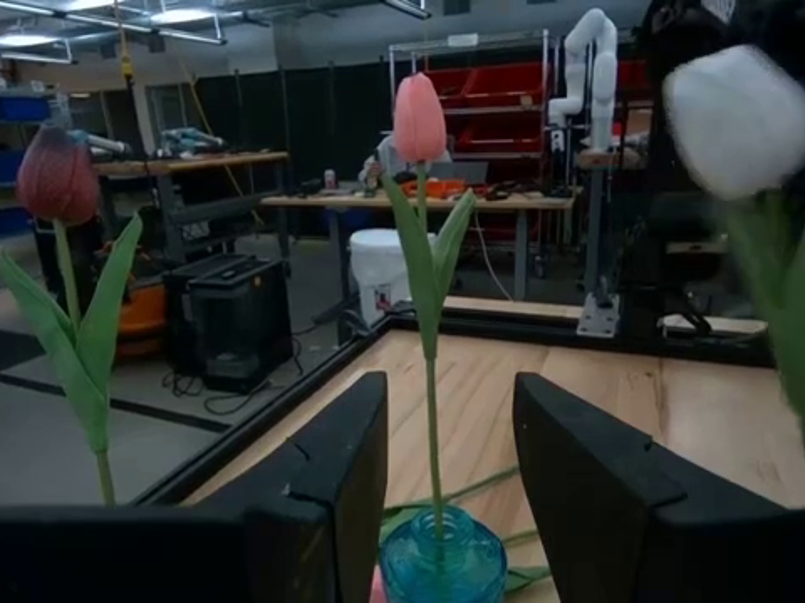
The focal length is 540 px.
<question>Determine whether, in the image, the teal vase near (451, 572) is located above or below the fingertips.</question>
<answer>Below</answer>
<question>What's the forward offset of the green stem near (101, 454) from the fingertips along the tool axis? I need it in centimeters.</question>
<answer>10.9 cm</answer>
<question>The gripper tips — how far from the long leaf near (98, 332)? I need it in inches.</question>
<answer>7.6 in</answer>
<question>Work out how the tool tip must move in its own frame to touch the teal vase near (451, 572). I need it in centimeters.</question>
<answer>Right by 1.2 cm, down by 17.9 cm, forward by 12.9 cm</answer>
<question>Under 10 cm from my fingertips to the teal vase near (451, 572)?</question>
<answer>No</answer>
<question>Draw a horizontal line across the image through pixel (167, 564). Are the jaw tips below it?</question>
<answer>No</answer>
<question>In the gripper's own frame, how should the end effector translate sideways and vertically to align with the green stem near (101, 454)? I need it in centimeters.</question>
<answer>Left by 15.0 cm, down by 9.1 cm</answer>
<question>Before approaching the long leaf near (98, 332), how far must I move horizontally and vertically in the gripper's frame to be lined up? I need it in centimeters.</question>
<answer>Left by 14.7 cm, down by 3.6 cm</answer>
